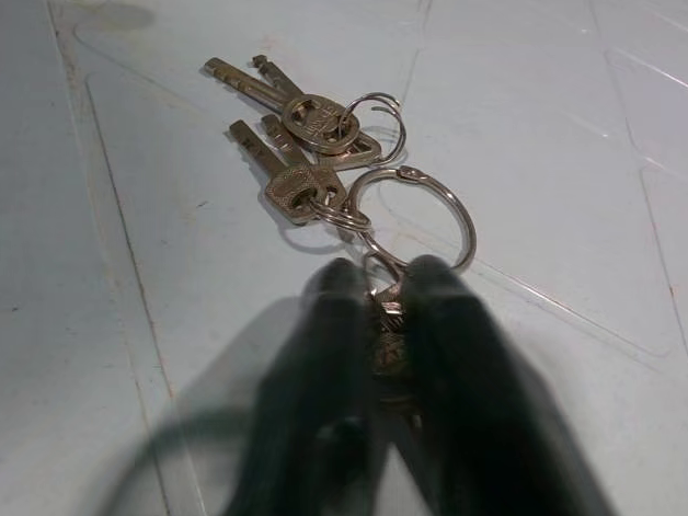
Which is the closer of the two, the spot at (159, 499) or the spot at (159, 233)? spot at (159, 499)
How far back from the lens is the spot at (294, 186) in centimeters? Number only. 12.1
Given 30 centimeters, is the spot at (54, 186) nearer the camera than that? Yes.
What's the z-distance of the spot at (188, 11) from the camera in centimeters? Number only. 15.5
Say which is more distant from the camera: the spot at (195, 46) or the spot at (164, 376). spot at (195, 46)
